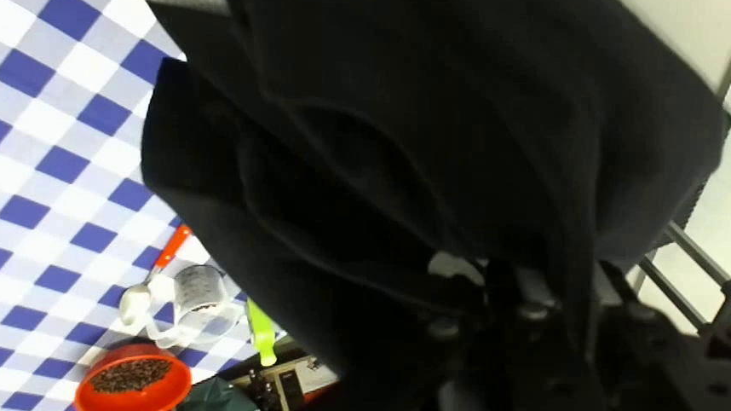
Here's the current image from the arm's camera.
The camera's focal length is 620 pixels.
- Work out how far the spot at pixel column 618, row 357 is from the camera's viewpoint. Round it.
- roughly 12cm
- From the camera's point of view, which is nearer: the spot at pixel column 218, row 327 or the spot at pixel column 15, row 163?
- the spot at pixel column 15, row 163
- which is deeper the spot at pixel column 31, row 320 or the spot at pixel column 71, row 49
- the spot at pixel column 31, row 320
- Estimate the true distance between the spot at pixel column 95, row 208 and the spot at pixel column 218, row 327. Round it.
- roughly 30cm
